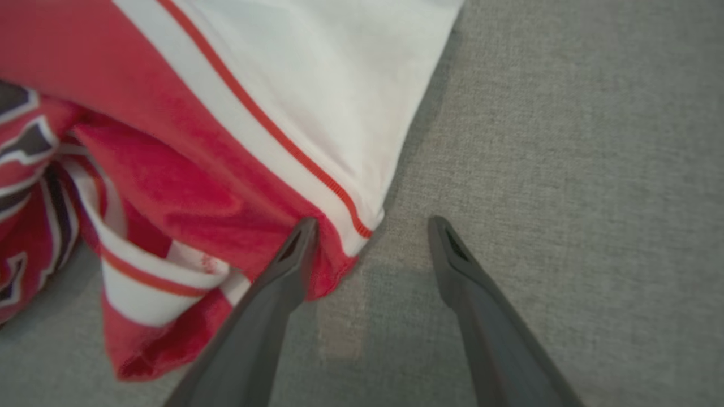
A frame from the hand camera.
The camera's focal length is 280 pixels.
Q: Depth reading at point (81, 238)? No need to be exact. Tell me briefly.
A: 5 inches, roughly.
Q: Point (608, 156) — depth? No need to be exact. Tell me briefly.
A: Close to 4 inches.
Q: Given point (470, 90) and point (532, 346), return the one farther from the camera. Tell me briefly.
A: It's point (470, 90).
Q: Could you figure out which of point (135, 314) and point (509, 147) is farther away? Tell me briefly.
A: Looks like point (509, 147).
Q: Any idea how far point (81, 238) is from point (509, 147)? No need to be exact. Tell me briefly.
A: Best guess: 7 inches.
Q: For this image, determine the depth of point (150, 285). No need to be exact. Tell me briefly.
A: It's 3 inches away.
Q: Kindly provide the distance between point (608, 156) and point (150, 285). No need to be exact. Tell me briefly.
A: approx 6 inches
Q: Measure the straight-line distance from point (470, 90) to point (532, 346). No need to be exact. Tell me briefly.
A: 4 inches
